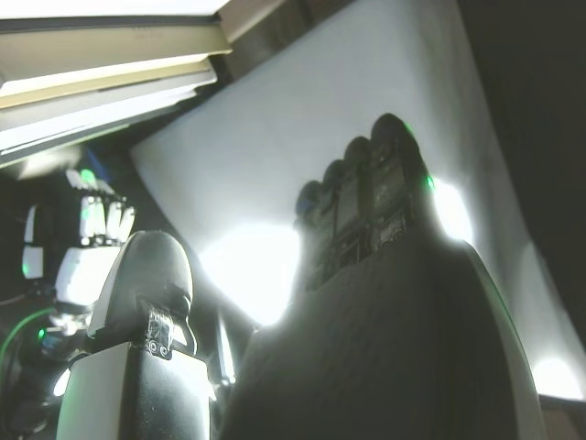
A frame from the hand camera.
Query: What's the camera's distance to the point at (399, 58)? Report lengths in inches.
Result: About 11.6 in
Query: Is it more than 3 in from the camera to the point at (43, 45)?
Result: Yes
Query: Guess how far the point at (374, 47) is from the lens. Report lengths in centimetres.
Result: About 29.1 cm
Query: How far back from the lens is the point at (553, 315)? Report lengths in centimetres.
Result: About 59.9 cm
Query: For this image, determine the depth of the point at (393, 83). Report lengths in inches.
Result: About 12.0 in
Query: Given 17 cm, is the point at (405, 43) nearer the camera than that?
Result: No
